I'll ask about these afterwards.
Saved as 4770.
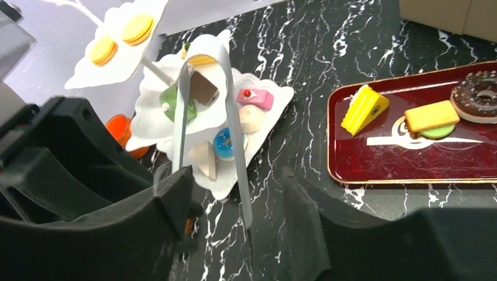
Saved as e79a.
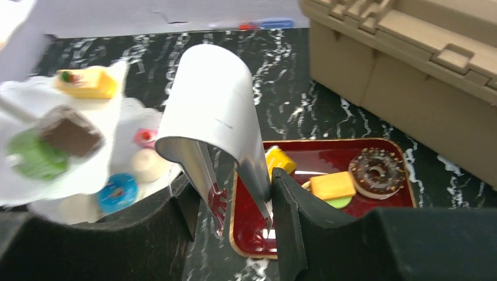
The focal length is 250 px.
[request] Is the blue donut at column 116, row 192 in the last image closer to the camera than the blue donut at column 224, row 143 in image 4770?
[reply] Yes.
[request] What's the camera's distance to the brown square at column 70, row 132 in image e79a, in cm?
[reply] 26.7 centimeters.
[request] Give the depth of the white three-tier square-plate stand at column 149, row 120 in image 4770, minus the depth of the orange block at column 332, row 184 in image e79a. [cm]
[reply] 8.9 centimeters.
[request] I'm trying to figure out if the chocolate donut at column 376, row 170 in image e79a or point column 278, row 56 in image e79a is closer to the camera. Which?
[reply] The chocolate donut at column 376, row 170 in image e79a.
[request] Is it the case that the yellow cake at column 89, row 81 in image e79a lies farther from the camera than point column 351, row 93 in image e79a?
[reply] No.
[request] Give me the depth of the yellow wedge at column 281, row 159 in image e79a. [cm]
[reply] 35.4 centimeters.
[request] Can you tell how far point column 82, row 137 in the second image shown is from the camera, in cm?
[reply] 27.8 centimeters.
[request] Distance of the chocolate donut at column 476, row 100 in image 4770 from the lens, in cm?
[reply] 31.5 centimeters.
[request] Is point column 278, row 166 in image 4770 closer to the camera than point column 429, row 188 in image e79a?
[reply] No.
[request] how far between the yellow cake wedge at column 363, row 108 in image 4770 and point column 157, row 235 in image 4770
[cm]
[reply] 36.0 centimeters.
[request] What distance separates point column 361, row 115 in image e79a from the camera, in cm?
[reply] 41.5 centimeters.
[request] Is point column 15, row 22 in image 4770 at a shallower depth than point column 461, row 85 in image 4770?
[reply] Yes.
